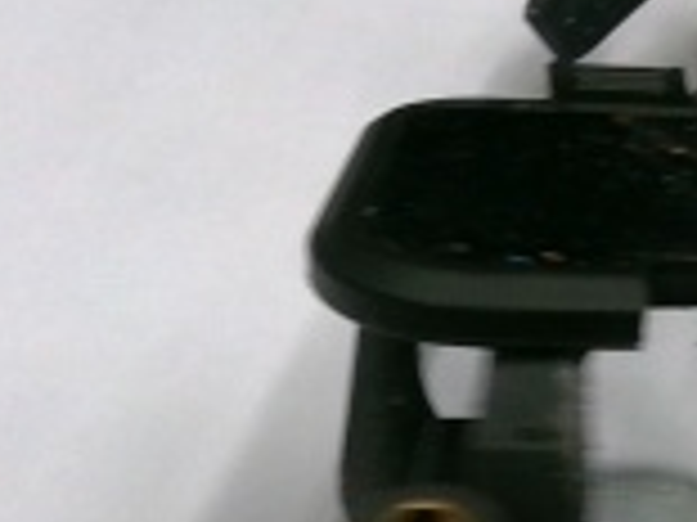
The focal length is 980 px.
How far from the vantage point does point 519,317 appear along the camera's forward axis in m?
0.087

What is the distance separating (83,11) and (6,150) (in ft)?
0.248

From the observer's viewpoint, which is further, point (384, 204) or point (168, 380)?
point (168, 380)

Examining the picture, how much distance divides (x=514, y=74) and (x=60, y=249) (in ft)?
0.467

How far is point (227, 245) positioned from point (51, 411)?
0.060 meters

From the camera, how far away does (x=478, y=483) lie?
7.8 cm

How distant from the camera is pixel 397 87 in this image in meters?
0.307

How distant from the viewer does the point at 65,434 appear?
222 millimetres

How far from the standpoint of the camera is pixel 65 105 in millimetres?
312

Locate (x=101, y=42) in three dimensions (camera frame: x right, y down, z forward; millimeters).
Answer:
(-75, -69, 337)

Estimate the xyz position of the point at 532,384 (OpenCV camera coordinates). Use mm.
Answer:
(16, 11, 85)

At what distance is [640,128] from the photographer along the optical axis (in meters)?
0.133

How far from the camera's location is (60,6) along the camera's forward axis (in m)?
0.355

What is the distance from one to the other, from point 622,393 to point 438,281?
0.137 metres

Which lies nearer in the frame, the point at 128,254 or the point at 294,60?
the point at 128,254

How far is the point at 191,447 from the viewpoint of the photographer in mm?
215

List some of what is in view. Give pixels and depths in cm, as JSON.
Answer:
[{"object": "lid", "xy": [681, 218], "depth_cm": 9.5}, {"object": "jar", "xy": [681, 411], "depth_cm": 20.6}]

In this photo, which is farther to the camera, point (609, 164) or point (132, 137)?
point (132, 137)
